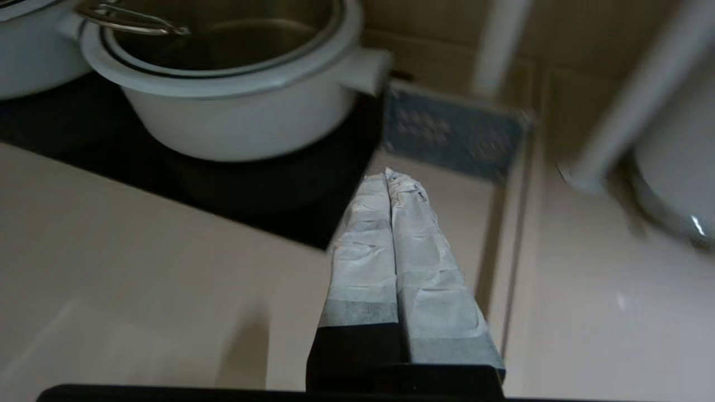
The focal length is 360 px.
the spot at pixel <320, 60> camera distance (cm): 39.4
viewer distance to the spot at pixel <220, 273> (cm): 36.1
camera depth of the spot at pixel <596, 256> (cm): 35.4
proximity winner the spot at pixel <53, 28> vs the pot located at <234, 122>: pot located at <234, 122>
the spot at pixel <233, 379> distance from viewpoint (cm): 29.7
